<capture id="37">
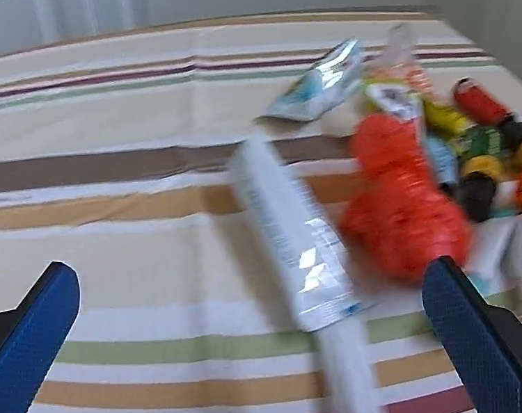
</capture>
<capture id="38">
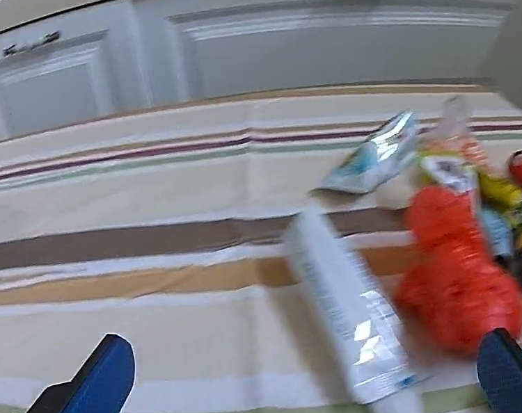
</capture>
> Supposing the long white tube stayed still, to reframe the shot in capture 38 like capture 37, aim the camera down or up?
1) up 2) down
2)
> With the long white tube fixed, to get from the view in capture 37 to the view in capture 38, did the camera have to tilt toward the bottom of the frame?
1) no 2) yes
1)
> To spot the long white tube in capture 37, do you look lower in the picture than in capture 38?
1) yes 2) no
2)
